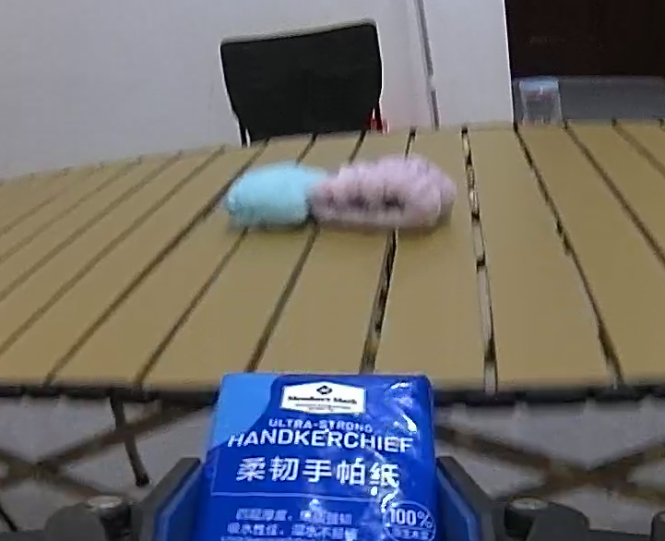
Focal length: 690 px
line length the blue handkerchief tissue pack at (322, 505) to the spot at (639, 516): 85.6 cm
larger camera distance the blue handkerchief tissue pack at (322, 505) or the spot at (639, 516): the spot at (639, 516)
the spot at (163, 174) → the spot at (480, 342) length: 55.0 cm
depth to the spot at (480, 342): 34.0 cm
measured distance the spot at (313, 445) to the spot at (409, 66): 190.1 cm
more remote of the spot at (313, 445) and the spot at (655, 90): the spot at (655, 90)
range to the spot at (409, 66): 191.6 cm
